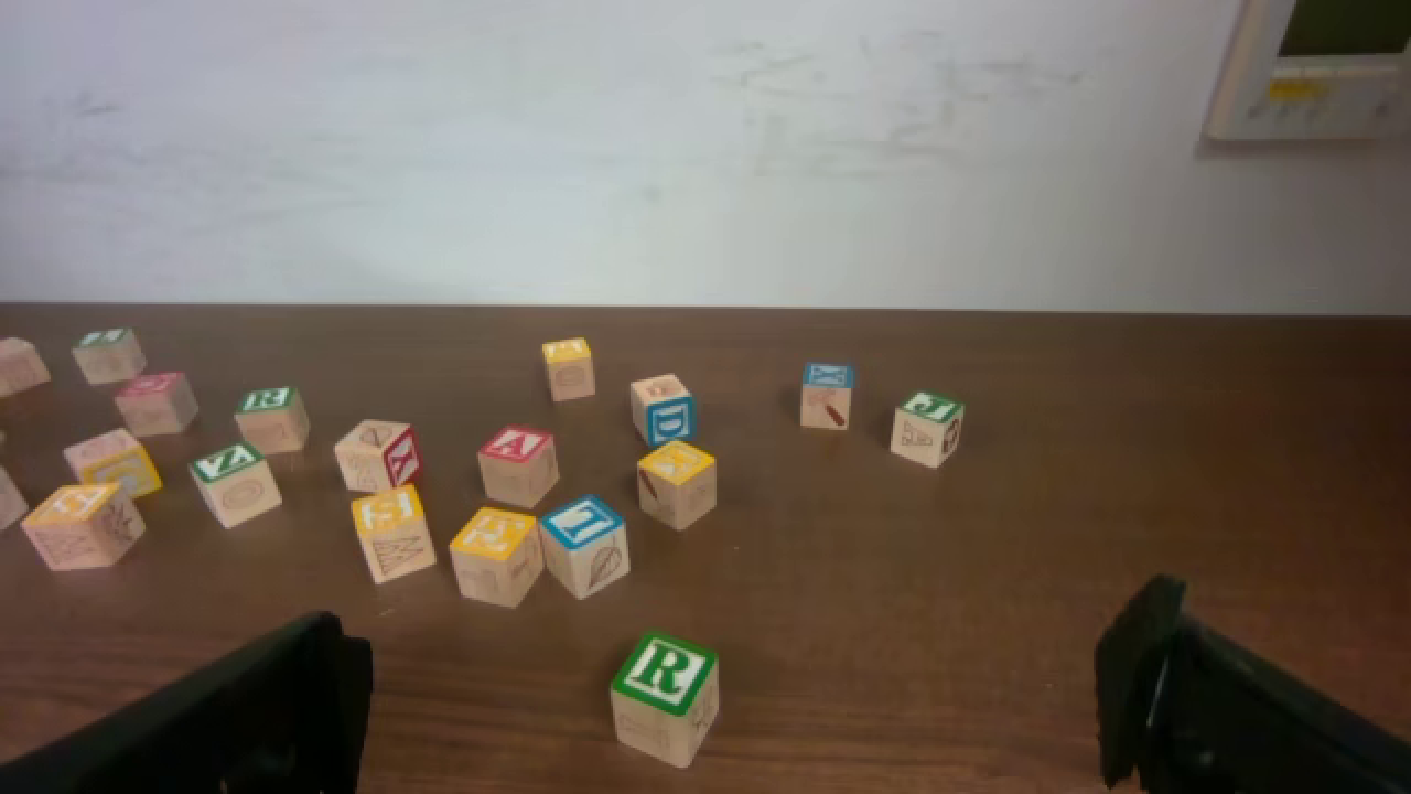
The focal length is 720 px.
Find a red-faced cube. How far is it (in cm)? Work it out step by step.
Position in the image: (380, 453)
Endpoints: (340, 467), (415, 442)
Apparent size = √((415 - 340)² + (467 - 442)²) = 79 px
Actual size ≈ 4.2 cm
Distance from the camera = focal length × actual size / apparent size = 720 × 4.2 / 79 = 38.3 cm
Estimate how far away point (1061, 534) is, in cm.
36.4
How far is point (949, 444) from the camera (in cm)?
42.1
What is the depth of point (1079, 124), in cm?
53.3
